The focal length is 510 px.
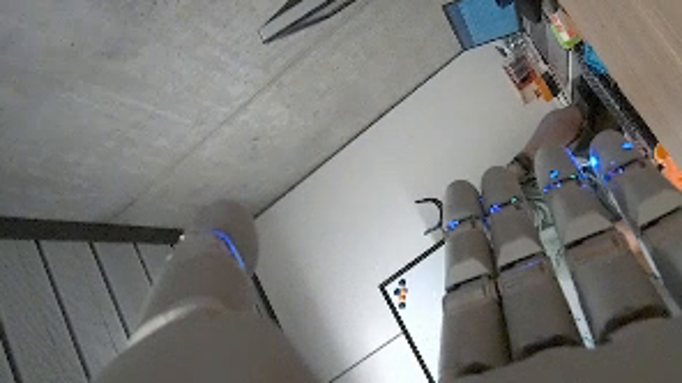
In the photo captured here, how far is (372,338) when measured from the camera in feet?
7.758

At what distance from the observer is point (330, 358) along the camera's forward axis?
2430 mm

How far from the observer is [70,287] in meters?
1.852

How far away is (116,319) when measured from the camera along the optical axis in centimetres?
193.7

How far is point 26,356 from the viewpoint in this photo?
163.5cm

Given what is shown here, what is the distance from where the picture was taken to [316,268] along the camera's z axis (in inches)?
97.82

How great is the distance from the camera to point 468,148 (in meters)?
2.283

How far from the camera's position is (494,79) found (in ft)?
7.415
